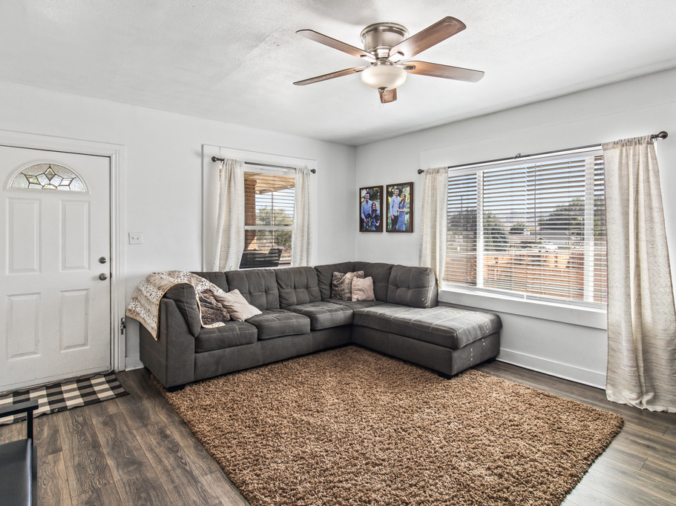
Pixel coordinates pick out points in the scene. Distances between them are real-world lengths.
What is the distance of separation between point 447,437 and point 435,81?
2.60m

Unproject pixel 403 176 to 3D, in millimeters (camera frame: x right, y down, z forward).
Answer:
(833, -971, 4920)

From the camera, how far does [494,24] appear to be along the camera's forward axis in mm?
2258

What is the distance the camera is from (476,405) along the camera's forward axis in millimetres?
2856

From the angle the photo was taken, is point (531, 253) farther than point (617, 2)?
Yes

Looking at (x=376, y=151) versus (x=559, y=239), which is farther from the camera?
(x=376, y=151)

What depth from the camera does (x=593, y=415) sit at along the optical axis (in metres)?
2.67

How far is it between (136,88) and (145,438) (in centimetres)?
272

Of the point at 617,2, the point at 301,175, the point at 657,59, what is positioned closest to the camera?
the point at 617,2

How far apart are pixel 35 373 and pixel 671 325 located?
5041mm

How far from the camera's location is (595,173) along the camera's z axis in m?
3.26

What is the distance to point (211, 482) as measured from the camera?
2.03 m

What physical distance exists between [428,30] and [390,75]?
409mm

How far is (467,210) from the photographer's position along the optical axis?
4246 mm

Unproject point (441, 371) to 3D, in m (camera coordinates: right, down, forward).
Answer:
(0.91, 1.04, 3.40)

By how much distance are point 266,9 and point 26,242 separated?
9.16 ft

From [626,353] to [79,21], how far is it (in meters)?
4.26

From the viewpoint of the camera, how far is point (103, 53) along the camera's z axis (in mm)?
2640

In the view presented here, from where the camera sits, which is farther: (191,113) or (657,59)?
(191,113)

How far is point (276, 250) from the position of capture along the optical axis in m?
4.83

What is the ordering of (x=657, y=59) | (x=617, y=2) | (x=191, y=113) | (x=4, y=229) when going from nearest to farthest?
(x=617, y=2) → (x=657, y=59) → (x=4, y=229) → (x=191, y=113)

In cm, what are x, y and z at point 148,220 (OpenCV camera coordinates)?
(-187, -32, 385)

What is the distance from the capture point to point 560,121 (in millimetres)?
3441
